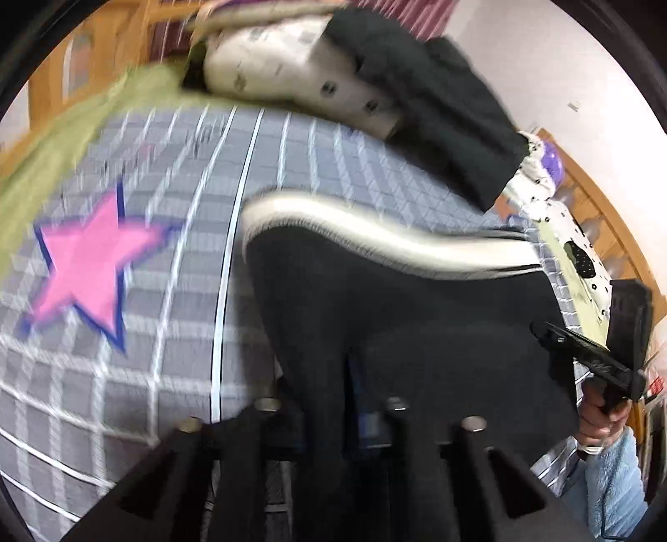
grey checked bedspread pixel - [174, 267]
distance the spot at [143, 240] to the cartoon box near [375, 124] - Not in this picture.
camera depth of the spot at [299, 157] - 31 cm.
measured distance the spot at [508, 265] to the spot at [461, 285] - 9 cm.
